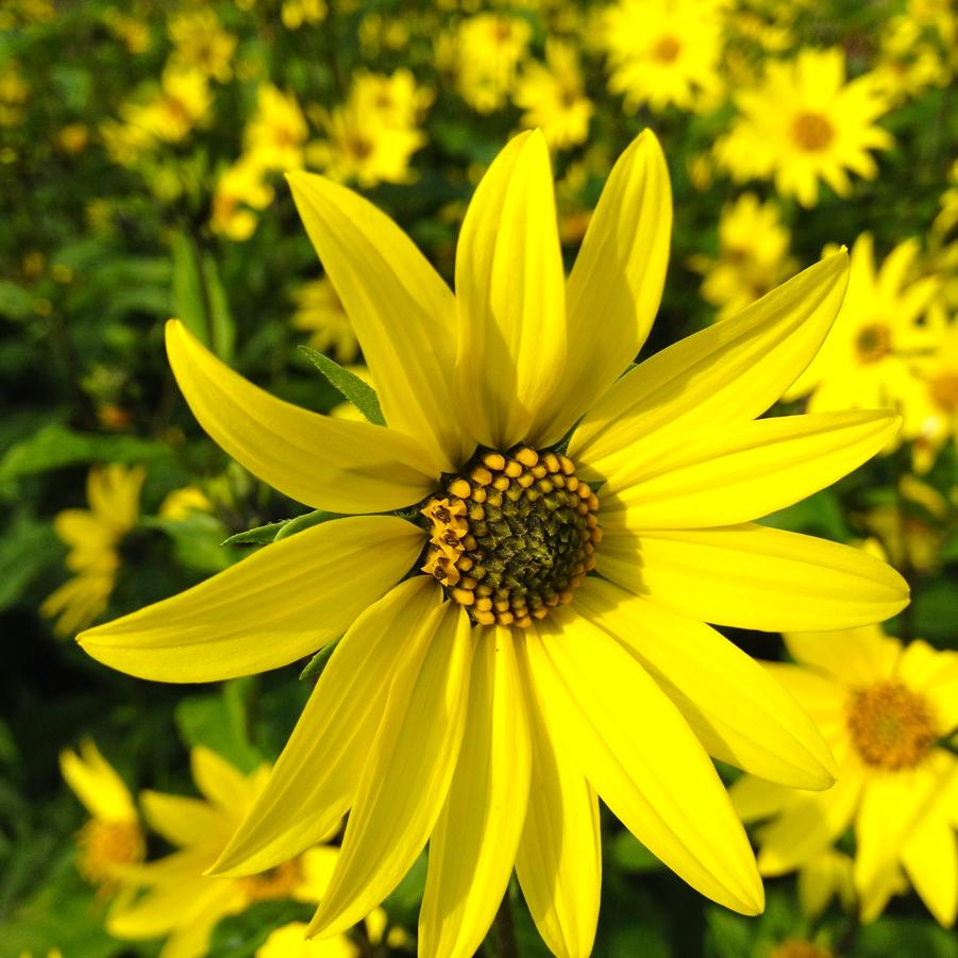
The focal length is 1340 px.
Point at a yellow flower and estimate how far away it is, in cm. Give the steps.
Position in the image: (873, 339)
Edge pixels: (854, 407), (905, 241)
Apparent size = √((905 - 854)² + (407 - 241)²) = 174 px
True size ≈ 5.6 cm
Depth = focal length × true size / apparent size = 1340 × 5.6 / 174 = 43.1 cm
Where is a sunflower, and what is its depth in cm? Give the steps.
Position in the image: (806, 127)
Edge pixels: (717, 158), (885, 99)
Apparent size = √((885 - 717)² + (158 - 99)²) = 178 px
True size ≈ 7.8 cm
Depth = focal length × true size / apparent size = 1340 × 7.8 / 178 = 58.7 cm
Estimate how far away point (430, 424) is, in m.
0.251
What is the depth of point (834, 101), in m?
0.594
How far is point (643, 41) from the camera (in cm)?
64.0
